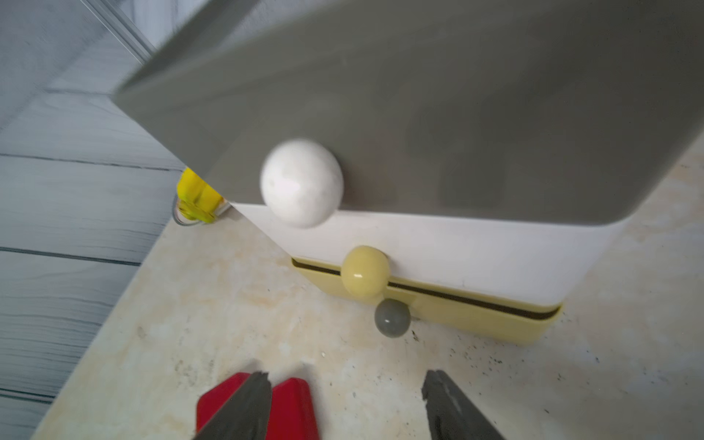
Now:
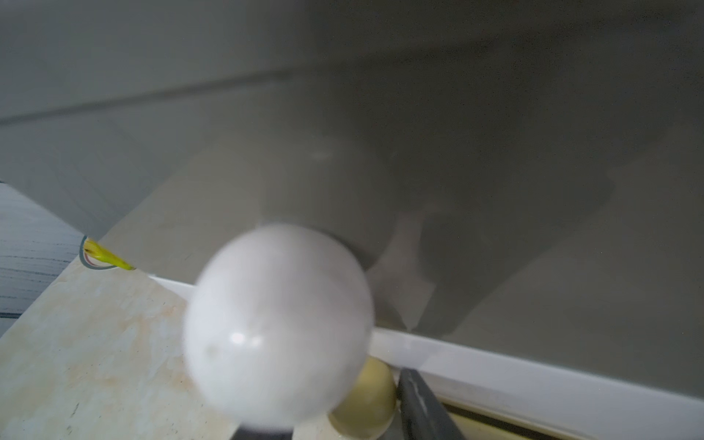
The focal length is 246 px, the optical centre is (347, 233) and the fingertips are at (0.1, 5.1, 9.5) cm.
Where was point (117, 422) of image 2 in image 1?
[215, 325]
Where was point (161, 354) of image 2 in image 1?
[237, 283]
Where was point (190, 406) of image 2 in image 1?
[261, 315]
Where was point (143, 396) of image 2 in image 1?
[229, 310]
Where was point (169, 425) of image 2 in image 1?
[248, 326]
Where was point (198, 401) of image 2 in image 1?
[266, 312]
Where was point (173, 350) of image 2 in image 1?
[245, 280]
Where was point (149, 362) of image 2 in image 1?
[230, 288]
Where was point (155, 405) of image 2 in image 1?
[238, 315]
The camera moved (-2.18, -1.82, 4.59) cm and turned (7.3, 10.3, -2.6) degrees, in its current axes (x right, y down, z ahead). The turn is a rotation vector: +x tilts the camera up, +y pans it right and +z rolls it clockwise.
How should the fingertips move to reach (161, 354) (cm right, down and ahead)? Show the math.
Same point in image 1: (237, 283)
Lens distortion: small, but non-square pixels can throw off triangulation
Estimated depth: about 24.9 cm
Right of the camera: about -18.9 cm
Down from the camera: about 11.3 cm
Offset = (right, down, depth) - fingertips = (-18.9, 11.3, 24.9) - (0.1, 5.1, 9.5) = (-19.0, 6.2, 15.4) cm
Is that point where the fingertips would close? no
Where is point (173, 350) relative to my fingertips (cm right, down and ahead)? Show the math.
Same point in image 1: (245, 280)
Lens distortion: small, but non-square pixels can throw off triangulation
Estimated depth: about 24.8 cm
Right of the camera: about -17.6 cm
Down from the camera: about 10.9 cm
Offset = (right, down, depth) - fingertips = (-17.6, 10.9, 24.8) - (0.1, 5.1, 9.5) = (-17.7, 5.8, 15.3) cm
Is that point where the fingertips would close? no
